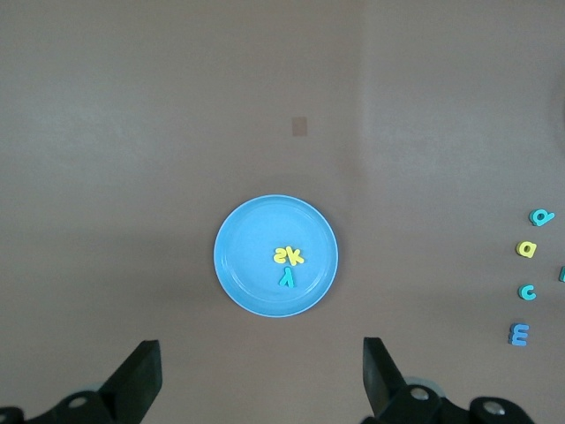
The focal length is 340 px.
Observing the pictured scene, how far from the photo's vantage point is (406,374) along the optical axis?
0.579 metres

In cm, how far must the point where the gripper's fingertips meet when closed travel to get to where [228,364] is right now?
47.4

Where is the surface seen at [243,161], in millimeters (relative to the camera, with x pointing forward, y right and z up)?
(557, -69, 89)

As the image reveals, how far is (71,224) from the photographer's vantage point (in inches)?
22.67

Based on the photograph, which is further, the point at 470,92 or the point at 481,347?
the point at 481,347

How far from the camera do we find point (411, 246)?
0.560 meters

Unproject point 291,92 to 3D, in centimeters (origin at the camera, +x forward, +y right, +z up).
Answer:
(54.5, 1.0, 19.7)

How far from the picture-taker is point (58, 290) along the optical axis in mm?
587

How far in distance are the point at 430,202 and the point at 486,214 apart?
9.4 cm

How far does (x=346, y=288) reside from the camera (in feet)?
1.869

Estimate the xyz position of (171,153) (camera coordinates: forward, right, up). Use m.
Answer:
(0.560, -0.186, 0.103)

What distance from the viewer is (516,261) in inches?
21.92

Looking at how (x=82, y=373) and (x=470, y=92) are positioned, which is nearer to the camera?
(x=470, y=92)

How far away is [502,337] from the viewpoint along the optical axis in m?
0.568

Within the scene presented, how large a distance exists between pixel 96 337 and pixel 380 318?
49.2 cm

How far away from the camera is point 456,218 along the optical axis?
0.554 meters

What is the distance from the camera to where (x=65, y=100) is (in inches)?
21.95

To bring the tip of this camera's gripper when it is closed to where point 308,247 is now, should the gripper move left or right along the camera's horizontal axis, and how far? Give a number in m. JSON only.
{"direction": "right", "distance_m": 0.048}

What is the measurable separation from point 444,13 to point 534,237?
38.4 cm

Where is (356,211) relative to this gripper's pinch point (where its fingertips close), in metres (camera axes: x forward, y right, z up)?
(0.394, 0.126, 0.069)

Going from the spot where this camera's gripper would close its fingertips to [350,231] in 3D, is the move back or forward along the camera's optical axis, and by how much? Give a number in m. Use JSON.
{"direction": "forward", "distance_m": 0.397}

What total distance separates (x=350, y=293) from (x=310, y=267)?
8.3 centimetres

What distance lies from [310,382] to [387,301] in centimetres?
19.2

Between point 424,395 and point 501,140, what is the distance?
0.561 meters
